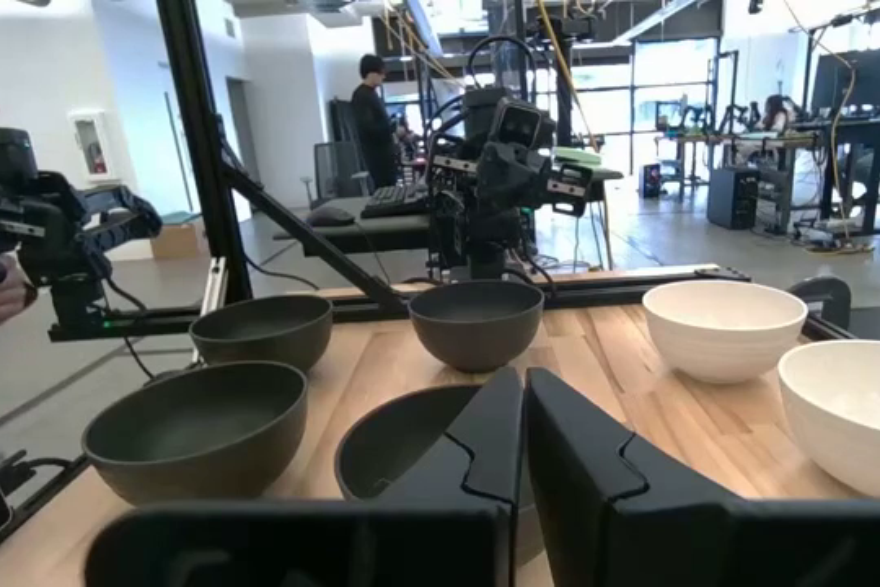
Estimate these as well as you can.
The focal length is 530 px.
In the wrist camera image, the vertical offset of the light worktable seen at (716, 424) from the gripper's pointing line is 20.7 centimetres down.
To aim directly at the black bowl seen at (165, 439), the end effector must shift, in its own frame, down.
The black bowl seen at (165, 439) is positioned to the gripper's left.
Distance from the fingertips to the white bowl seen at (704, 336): 41.7 centimetres.
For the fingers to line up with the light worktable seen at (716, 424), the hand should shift 19.4 centimetres to the right.
